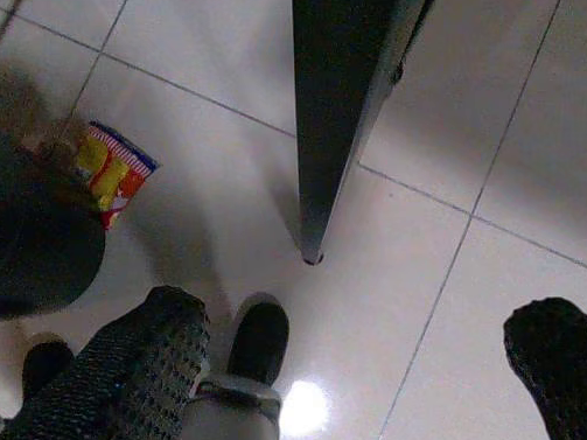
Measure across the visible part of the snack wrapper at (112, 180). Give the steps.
Real span ≈ 8.4 cm
Edge pixels: (79, 154), (132, 196)
Span in pixels = sqrt((132 - 79)^2 + (196 - 154)^2) = 68 px
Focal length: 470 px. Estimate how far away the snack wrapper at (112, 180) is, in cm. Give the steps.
Depth = focal length * real span / span in pixels = 470 * 8.4 / 68 = 58.1 cm
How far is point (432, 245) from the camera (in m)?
0.629
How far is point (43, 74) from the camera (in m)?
0.621
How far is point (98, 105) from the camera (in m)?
0.621
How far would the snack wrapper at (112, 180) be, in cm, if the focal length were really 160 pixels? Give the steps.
Depth = focal length * real span / span in pixels = 160 * 8.4 / 68 = 19.8 cm
